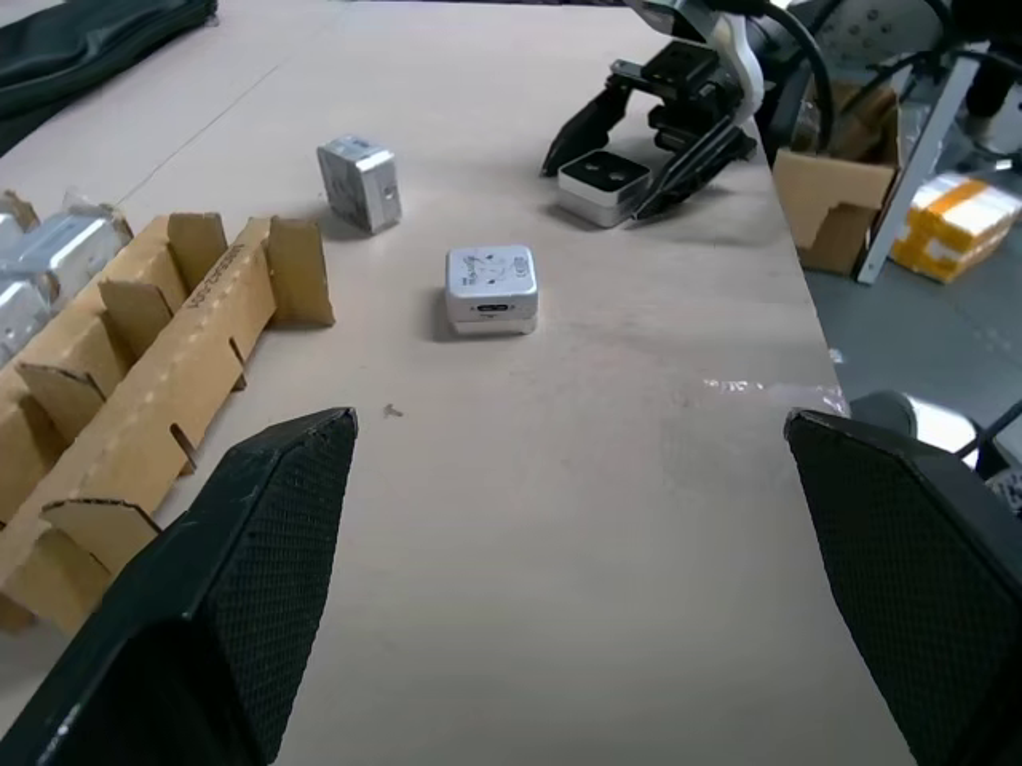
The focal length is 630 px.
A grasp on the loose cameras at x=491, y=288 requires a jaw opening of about 0.039 meters.
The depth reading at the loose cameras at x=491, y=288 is 0.266 meters.
